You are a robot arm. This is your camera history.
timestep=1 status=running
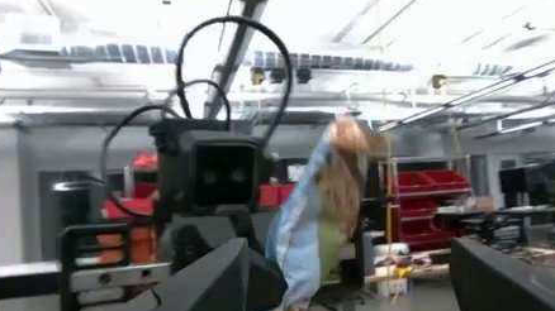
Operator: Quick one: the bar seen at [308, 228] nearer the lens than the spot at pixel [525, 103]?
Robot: yep
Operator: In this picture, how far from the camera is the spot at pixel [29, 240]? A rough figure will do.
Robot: about 4.5m
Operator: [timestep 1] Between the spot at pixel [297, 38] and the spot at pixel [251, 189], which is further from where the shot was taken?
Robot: the spot at pixel [297, 38]
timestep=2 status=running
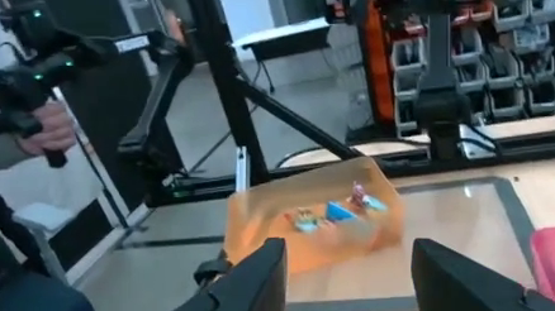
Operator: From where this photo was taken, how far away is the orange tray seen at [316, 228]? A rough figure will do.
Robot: about 0.5m
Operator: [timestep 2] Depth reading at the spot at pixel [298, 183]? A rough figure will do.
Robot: about 0.7m
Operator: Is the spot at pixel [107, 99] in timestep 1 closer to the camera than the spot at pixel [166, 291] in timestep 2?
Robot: nope
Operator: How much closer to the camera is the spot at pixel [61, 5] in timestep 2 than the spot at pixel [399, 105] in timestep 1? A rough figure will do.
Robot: 2.5m
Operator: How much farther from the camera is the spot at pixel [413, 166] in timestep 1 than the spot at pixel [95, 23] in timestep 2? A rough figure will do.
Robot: 2.4m
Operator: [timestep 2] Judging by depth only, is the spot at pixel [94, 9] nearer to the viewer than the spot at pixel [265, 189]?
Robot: nope
